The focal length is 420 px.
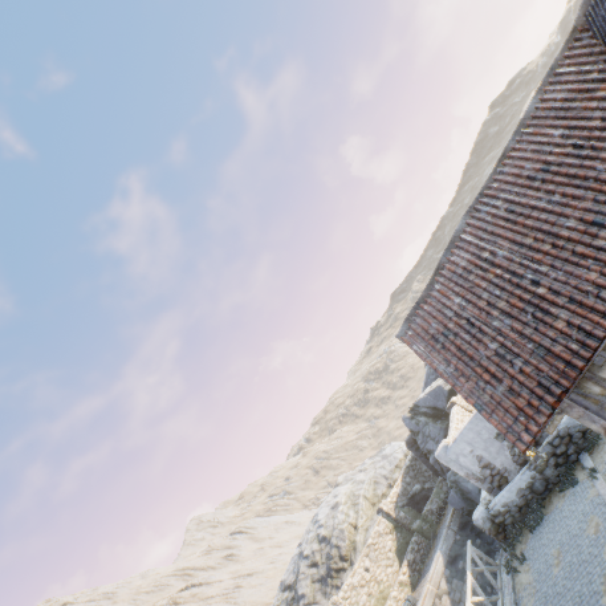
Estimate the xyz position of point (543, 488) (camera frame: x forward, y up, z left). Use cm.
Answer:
(1238, -570, -738)

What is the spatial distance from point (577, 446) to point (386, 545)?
48.5 feet

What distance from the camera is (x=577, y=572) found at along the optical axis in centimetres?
885

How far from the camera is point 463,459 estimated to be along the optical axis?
13.9 metres

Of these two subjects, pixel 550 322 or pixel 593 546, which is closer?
pixel 550 322

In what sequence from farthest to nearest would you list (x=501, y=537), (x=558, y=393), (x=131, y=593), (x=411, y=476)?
(x=131, y=593), (x=411, y=476), (x=501, y=537), (x=558, y=393)

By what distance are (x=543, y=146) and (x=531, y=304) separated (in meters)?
3.52

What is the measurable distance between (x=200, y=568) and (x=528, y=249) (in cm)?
8890

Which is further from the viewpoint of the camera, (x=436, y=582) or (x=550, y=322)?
(x=436, y=582)

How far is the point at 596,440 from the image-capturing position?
11.3m

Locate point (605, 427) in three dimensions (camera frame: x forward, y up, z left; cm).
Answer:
(649, -202, -490)

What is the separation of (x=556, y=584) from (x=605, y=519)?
6.41 feet

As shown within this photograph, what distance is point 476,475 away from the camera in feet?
45.2

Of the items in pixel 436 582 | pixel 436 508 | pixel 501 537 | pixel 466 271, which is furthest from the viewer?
pixel 436 508

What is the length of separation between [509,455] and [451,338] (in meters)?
6.79

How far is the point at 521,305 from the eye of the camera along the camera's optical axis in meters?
7.76

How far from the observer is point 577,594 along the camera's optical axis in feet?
27.6

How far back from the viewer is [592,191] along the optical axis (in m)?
7.30

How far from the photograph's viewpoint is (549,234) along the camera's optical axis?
7755 millimetres

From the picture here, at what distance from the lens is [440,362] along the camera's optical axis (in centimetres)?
907

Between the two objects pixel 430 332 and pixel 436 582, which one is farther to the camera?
pixel 436 582

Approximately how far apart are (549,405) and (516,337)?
1.40m

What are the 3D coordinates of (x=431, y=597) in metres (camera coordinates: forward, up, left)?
(18.02, -12.96, -5.71)
